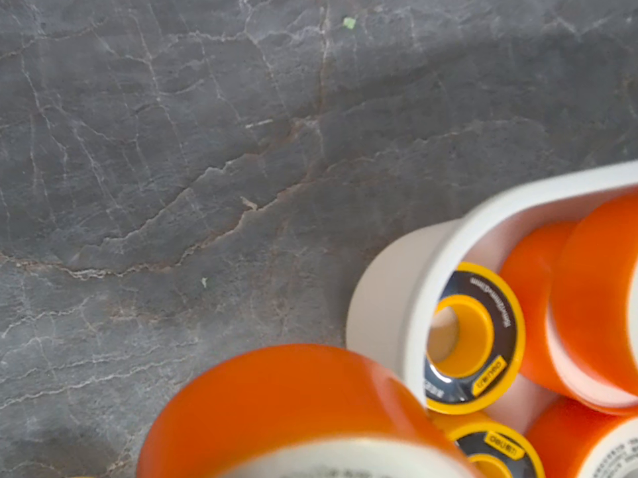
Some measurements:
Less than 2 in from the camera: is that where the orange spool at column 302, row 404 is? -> no
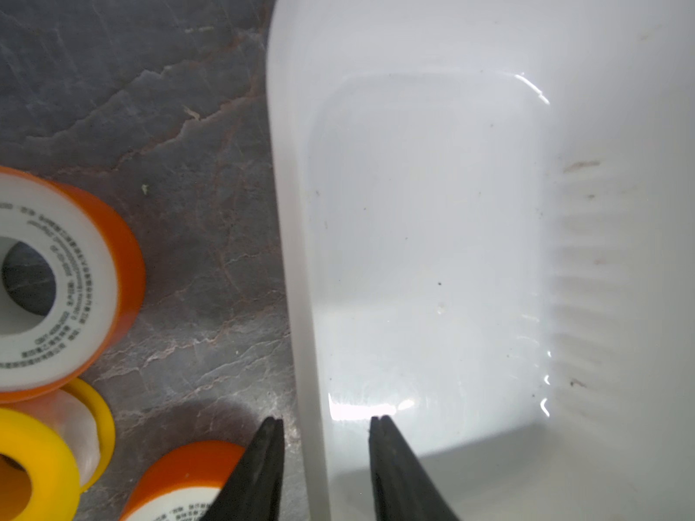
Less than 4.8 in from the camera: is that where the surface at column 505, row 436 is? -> no
